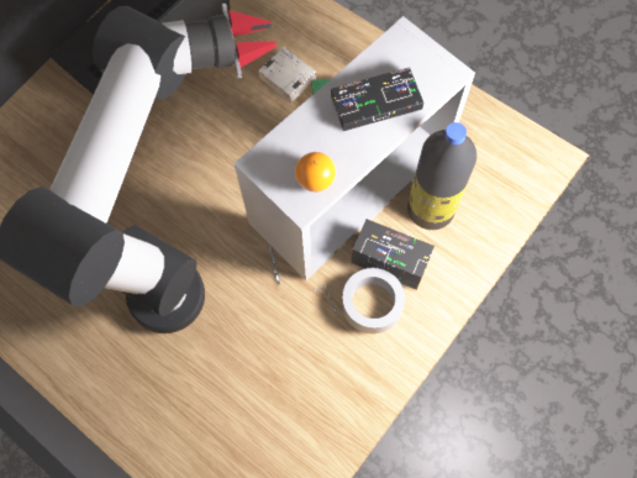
Looking at the box seen at (377, 99) and the spot at (231, 153), the camera sits closer to the box seen at (377, 99).
From the lens, the spot at (295, 78) is about 1.56 meters away.
Between the bottle seen at (441, 177) and the spot at (448, 372), the nearer to the camera turns out to be the bottle seen at (441, 177).
The range offset of the spot at (377, 290) beyond the spot at (342, 161) is 0.21 meters.
The range from the camera to the spot at (156, 40) is 1.17 meters.
